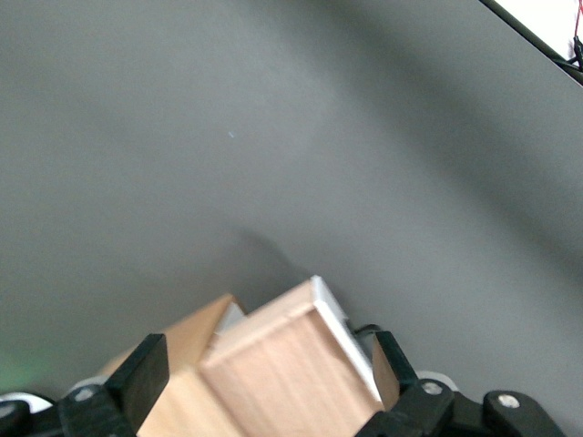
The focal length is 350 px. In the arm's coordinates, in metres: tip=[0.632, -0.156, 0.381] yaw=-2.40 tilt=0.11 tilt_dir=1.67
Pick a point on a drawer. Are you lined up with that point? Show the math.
Drawer: pixel (291, 364)
Where the gripper would land: (304, 218)
Offset right in the image: about -0.013 m
Offset up in the image: about -0.173 m
Image right, in the arm's axes = (cos(yaw), sin(yaw)) = (cos(-2.40), sin(-2.40)) = (-0.737, -0.675)
Image up, in the arm's axes = (-sin(yaw), cos(yaw)) = (0.675, -0.737)
Move = offset right * image right + offset up * image up = -0.013 * (-0.737, -0.675) + (-0.173) * (0.675, -0.737) = (-0.107, 0.136) m
Goal = tip + move = (0.632, -0.156) + (-0.107, 0.136) = (0.525, -0.020) m
Distance to move = sqrt((-0.107)^2 + 0.136^2) = 0.173 m
Lined up (within 0.02 m)? 0.173 >= 0.02, so no
